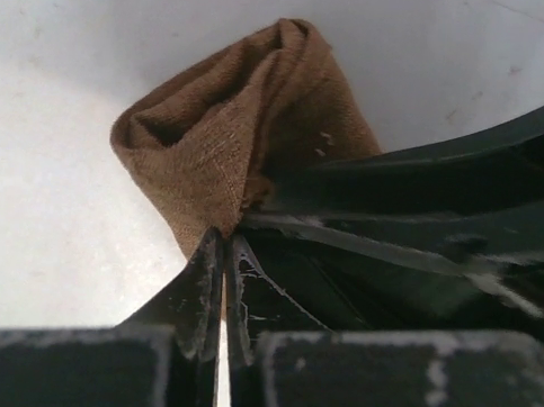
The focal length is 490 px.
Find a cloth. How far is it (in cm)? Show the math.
Position in the image: (252, 117)
Edge pixels: (140, 188), (343, 77)
Span in the image = sqrt((343 - 140)**2 + (188 - 77)**2) = 231 px
Actual span ~ 7.2 cm
Distance from the camera = focal length * actual span / span in the image = 490 * 7.2 / 231 = 15.3 cm
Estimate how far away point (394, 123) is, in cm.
18.2
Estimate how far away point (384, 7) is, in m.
0.162
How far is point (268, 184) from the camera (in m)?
0.153
